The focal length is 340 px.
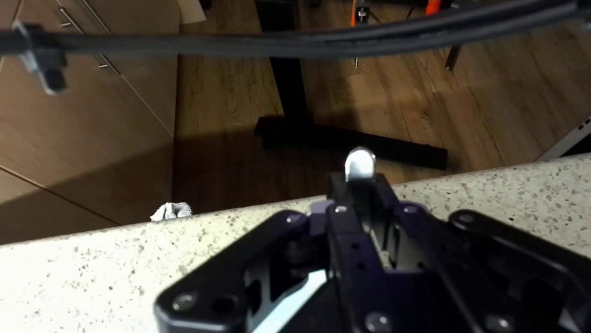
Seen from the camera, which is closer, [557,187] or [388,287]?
[388,287]

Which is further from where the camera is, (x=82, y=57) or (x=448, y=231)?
(x=82, y=57)

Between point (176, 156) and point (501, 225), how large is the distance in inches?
49.98

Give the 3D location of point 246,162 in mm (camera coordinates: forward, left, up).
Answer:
(1245, 189, 19)

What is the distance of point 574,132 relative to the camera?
1.418 ft

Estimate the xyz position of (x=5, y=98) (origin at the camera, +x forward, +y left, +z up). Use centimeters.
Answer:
(54.4, 46.9, 11.1)

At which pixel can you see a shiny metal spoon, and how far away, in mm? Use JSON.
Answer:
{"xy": [359, 163], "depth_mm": 157}

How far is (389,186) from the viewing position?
0.504 feet

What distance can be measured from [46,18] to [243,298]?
0.820 m

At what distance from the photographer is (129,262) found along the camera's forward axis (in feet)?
0.872

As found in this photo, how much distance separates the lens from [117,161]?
832mm

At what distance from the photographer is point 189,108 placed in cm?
137.0

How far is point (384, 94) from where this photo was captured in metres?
1.321

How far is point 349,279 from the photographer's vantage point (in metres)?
0.084

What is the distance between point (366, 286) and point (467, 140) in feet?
4.137

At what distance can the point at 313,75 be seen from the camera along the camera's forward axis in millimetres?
1400

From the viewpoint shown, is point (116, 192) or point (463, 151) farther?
point (463, 151)

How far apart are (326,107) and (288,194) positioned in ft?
1.261
